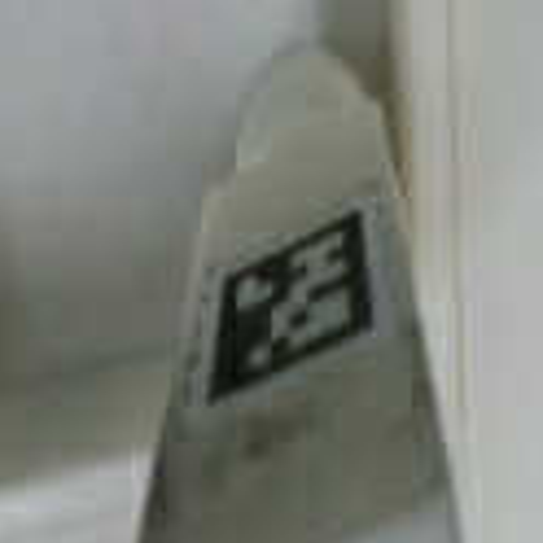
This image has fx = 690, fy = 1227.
Of the point at (155, 120) and the leg located at (308, 304), the one sitting further away is the point at (155, 120).
Relative to the camera, the point at (365, 54) sits at a depth of 15.0 cm.
Looking at the point at (356, 120) and the point at (295, 365), the one further back is the point at (356, 120).
